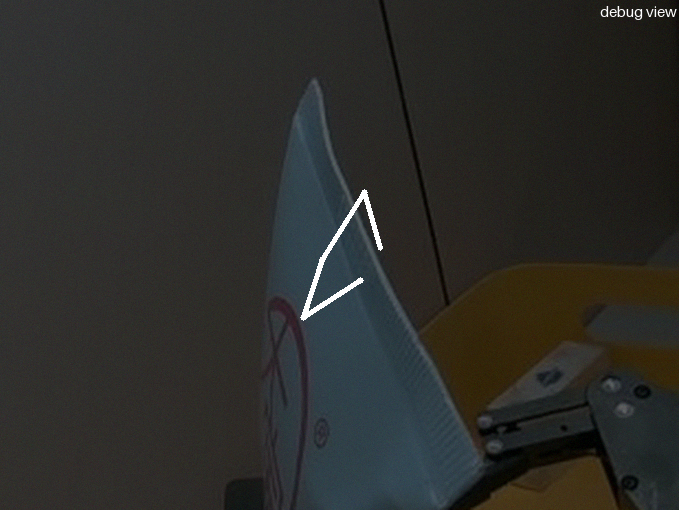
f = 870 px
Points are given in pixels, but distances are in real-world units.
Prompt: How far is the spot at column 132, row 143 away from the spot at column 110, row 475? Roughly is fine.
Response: 160 mm

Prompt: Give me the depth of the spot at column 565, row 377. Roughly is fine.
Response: 596 mm

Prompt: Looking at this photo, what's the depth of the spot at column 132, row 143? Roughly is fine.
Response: 413 mm

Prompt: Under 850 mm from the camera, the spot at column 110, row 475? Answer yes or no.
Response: Yes

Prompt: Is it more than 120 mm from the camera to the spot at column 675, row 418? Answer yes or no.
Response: Yes

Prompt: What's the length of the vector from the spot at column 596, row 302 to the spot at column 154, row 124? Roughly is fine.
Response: 357 mm

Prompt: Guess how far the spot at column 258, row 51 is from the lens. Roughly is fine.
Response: 472 mm

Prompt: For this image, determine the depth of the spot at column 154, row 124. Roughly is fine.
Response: 422 mm

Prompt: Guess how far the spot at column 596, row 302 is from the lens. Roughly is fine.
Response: 629 mm

